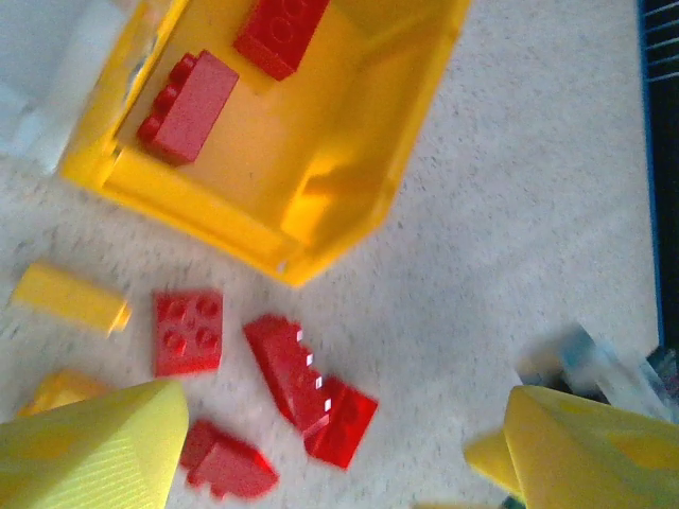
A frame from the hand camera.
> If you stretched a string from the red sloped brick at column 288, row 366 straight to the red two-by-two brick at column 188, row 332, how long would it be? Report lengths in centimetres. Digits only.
5.5
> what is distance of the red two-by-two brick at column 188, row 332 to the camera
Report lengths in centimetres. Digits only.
20.3
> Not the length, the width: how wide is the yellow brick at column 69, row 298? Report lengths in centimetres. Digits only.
1.7
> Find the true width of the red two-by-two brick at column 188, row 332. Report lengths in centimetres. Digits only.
3.3
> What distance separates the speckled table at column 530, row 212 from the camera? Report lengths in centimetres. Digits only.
37.7
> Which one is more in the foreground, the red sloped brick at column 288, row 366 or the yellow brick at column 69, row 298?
yellow brick
